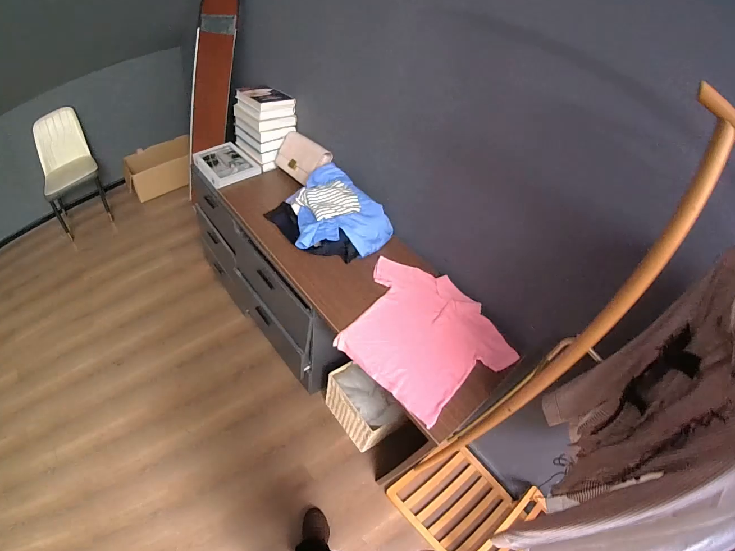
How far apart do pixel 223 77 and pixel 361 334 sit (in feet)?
4.26

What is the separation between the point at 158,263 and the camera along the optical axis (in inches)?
68.69

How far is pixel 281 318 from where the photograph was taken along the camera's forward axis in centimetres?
114.2

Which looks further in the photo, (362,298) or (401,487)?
(401,487)

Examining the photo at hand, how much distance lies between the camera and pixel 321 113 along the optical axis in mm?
1184

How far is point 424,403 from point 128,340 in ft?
4.83

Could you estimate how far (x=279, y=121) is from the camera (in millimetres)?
1246

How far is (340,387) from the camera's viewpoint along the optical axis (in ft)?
4.03

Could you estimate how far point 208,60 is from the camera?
138.0 cm

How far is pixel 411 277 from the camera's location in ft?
3.44

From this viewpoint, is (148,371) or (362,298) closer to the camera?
(362,298)

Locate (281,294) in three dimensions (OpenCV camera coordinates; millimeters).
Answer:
(-277, 61, 1093)

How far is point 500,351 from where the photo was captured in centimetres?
88.5

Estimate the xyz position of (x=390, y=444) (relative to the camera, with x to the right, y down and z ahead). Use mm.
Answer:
(119, 711, 1340)

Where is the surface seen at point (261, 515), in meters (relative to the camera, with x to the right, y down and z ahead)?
(-0.364, 0.929, 1.045)

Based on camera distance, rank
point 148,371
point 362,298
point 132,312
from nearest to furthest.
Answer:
point 362,298, point 148,371, point 132,312

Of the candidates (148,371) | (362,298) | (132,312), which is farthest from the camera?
(132,312)

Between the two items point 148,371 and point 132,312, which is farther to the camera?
point 132,312

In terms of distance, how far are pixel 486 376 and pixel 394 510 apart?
2.419 ft

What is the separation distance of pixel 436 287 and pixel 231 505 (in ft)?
3.62

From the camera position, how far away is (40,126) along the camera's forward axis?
4.289ft

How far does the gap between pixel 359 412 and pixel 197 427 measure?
688 millimetres

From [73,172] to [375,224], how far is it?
1939mm
